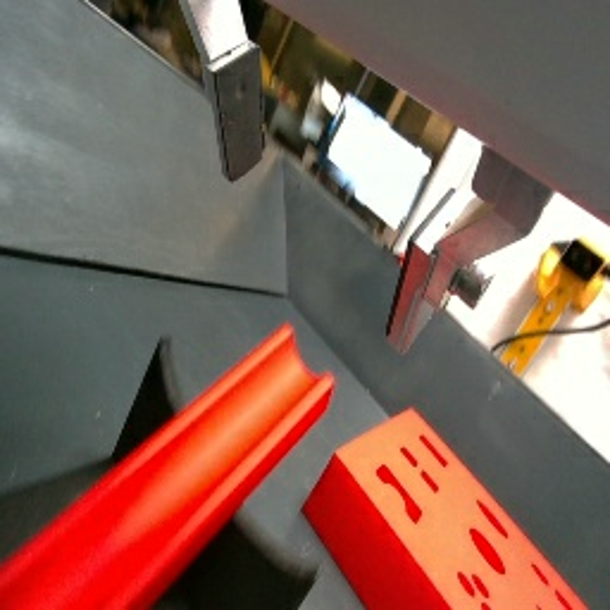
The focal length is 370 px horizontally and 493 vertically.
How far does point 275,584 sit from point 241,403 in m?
0.062

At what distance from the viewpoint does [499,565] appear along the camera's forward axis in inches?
13.05

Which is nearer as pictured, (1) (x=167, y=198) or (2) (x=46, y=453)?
(2) (x=46, y=453)

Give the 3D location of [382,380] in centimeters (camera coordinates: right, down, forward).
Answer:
(13.0, 8.7, 57.3)

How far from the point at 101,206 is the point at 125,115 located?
90mm

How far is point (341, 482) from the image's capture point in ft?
0.927

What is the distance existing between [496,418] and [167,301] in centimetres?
44.3

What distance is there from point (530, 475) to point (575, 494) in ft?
0.163

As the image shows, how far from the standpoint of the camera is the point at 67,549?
0.139 m

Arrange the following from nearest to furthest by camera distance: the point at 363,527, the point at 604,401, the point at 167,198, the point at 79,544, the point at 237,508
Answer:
1. the point at 79,544
2. the point at 237,508
3. the point at 363,527
4. the point at 167,198
5. the point at 604,401

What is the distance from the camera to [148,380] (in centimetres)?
20.4

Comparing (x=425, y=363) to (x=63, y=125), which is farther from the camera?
(x=425, y=363)

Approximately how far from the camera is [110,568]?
142 millimetres

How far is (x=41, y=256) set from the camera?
1.013 feet

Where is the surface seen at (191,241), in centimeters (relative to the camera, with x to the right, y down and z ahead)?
(-13.2, -5.9, 46.0)

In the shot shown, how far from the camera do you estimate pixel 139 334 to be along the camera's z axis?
0.326m

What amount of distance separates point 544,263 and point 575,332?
89 mm

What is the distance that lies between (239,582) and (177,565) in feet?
0.117

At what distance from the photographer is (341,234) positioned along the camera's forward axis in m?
0.629

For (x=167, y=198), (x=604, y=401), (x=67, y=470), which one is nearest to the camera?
(x=67, y=470)

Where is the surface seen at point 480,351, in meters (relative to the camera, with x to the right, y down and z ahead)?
(0.259, 0.050, 0.526)

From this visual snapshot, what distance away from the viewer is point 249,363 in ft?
0.624

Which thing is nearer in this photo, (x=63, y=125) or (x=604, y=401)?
(x=63, y=125)
